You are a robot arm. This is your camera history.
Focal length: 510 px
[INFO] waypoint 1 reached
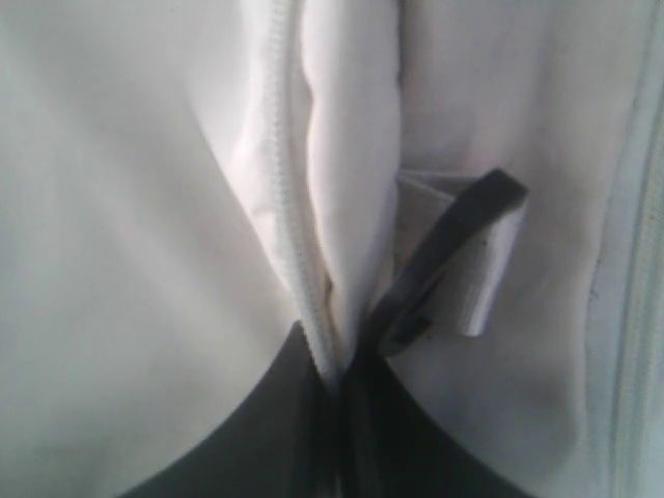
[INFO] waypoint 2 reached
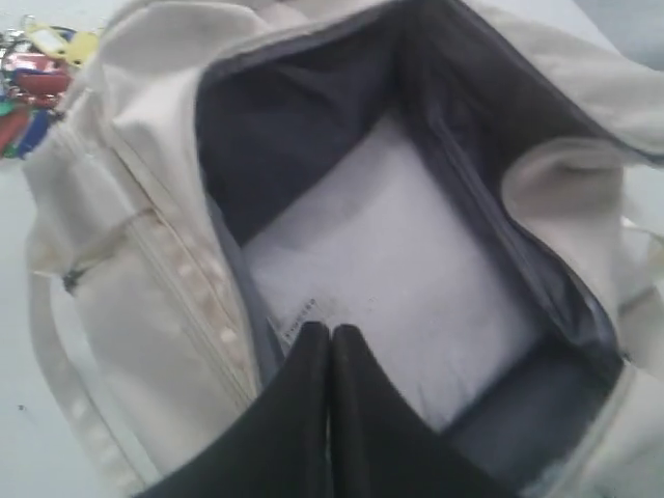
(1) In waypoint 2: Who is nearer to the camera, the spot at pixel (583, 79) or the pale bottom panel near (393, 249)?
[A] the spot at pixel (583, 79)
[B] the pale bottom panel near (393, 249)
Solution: A
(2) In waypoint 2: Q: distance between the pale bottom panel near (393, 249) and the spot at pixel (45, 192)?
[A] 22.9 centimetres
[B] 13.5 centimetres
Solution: A
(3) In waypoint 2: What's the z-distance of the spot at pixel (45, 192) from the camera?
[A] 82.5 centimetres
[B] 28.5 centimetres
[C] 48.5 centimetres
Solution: B
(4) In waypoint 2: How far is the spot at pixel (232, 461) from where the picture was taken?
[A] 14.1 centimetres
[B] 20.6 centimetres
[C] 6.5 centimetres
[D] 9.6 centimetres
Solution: C
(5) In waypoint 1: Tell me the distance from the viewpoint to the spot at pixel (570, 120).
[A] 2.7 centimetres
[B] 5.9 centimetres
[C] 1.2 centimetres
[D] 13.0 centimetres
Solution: D
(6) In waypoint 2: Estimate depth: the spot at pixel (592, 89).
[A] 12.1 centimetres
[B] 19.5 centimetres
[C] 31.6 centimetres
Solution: C
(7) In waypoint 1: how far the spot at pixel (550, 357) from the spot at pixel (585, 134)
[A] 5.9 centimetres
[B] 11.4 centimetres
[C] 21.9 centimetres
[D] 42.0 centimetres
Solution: A
